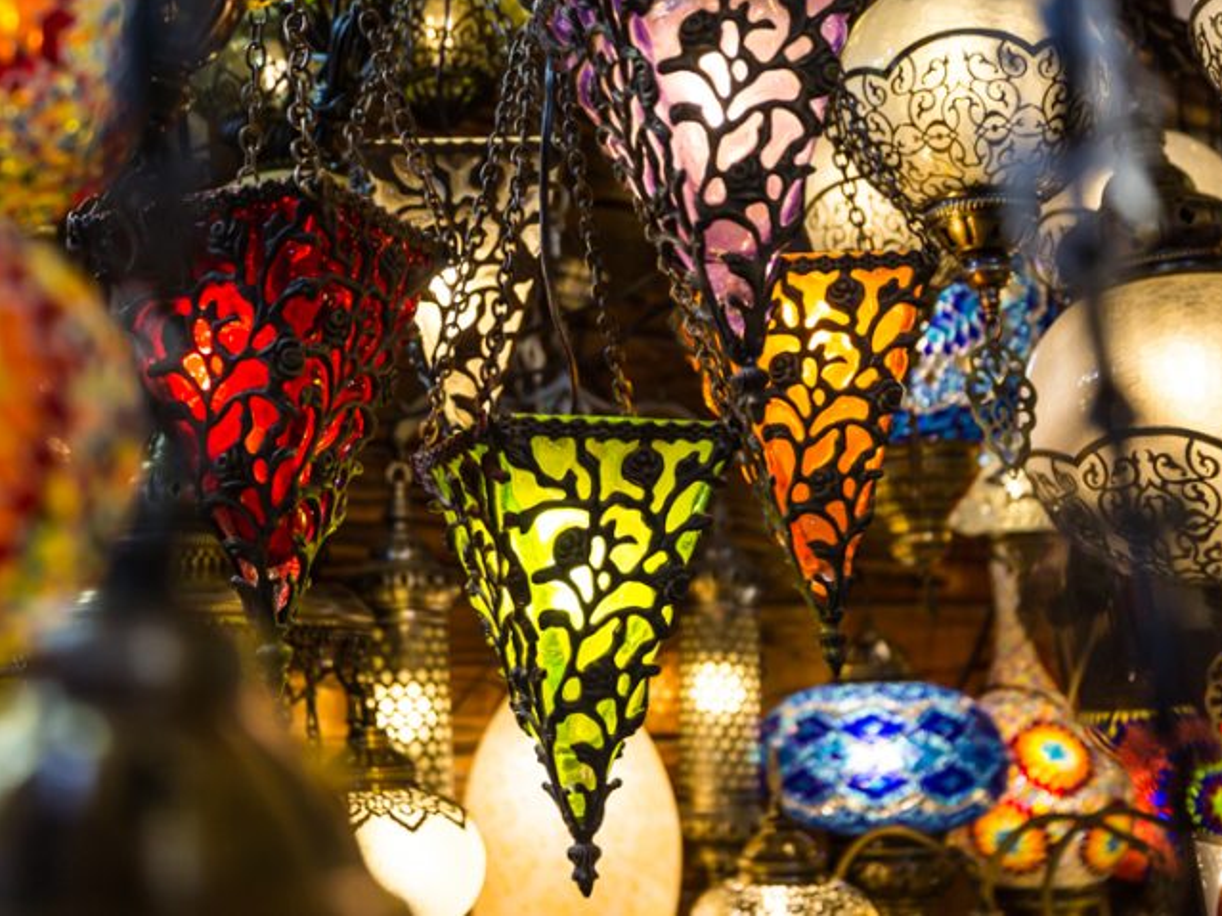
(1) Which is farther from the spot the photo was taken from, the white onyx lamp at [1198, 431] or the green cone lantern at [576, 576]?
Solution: white onyx lamp
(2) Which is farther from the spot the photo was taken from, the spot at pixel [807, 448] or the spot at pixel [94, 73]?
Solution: spot at pixel [807, 448]
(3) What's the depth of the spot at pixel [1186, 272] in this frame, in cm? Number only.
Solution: 125
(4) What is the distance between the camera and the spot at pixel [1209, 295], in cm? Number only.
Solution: 123
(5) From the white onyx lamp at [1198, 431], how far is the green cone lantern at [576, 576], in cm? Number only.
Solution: 38
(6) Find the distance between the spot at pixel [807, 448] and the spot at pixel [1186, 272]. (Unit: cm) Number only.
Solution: 29
